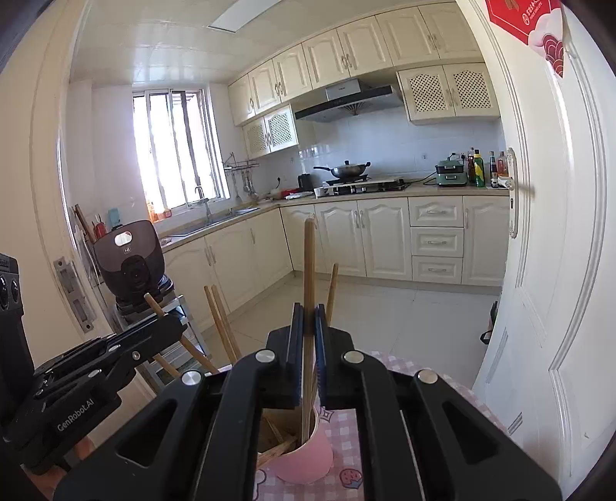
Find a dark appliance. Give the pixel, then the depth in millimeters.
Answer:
[131, 258], 690 millimeters

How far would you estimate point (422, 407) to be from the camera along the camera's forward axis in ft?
0.176

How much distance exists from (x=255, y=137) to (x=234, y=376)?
2.765 meters

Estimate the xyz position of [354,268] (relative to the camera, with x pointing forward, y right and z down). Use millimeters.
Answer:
(2050, 424, 149)

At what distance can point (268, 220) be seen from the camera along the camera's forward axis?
2146 millimetres

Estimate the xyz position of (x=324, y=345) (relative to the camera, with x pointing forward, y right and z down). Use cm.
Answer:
(8.6, 0.7, 3.6)

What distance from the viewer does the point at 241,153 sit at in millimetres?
2519

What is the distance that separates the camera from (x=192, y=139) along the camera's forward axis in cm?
210.0

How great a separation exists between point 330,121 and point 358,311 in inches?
70.95

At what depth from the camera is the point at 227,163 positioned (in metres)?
2.387

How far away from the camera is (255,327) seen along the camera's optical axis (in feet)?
5.678

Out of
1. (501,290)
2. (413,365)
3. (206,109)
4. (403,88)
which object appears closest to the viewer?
(413,365)

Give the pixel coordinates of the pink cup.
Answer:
(308,459)

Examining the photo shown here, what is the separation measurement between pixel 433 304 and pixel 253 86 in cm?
265.5

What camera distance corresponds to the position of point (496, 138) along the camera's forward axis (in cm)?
131.4

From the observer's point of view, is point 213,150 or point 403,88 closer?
point 403,88

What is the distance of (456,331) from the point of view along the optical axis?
118.8 cm

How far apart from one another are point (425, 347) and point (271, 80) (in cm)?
258.4

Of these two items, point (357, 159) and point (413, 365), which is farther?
point (357, 159)
